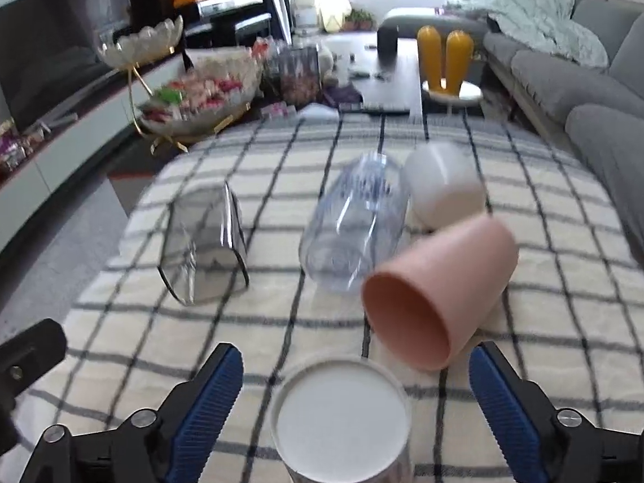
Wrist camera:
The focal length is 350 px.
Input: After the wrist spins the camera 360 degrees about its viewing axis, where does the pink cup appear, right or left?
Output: Right.
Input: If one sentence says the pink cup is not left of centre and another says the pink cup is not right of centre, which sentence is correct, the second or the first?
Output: The first.
